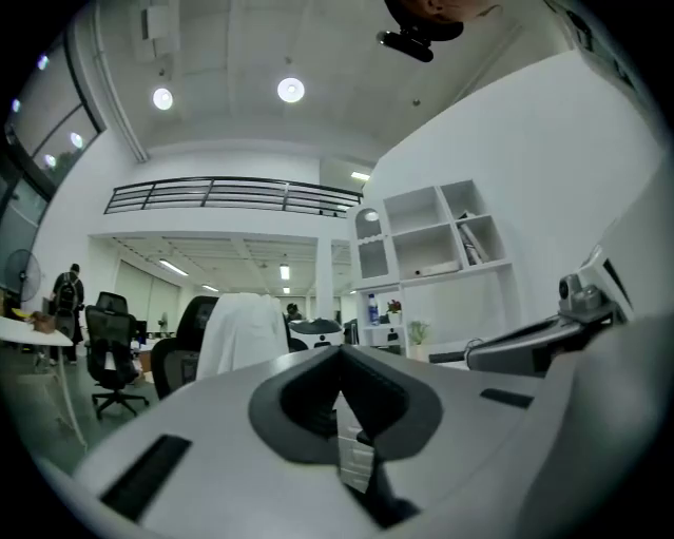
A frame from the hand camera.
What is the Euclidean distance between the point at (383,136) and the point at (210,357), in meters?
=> It comes to 5.41 m.
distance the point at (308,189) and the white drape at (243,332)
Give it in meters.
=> Around 3.24 m.
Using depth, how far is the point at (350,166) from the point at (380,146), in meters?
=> Around 1.08 m, point to point.
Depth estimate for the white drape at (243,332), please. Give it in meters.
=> Around 0.39 m.
